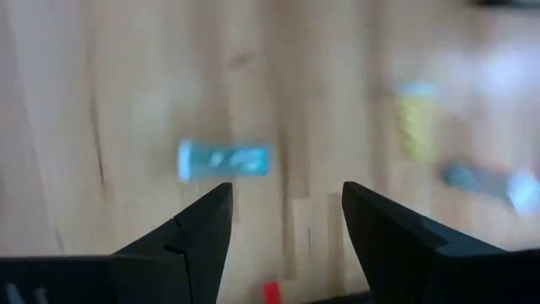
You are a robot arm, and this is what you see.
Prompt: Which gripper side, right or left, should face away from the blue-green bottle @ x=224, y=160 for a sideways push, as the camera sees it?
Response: Right.

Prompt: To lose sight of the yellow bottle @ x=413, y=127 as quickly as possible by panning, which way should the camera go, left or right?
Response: Left.

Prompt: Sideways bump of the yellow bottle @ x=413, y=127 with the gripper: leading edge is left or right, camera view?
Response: Right.

